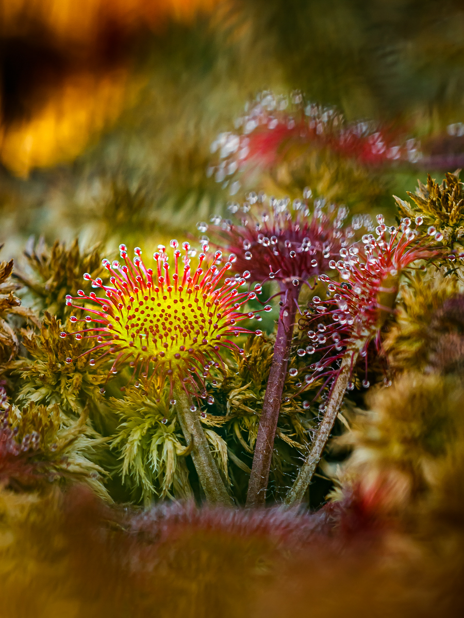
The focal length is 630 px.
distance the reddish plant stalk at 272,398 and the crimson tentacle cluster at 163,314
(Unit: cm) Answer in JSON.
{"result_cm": 1.0}
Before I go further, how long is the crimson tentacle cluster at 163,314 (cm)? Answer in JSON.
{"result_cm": 1.5}
